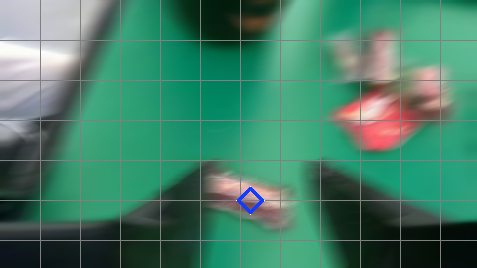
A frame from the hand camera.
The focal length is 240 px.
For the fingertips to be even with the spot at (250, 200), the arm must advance 102 mm.
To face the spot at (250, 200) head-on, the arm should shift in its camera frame down.
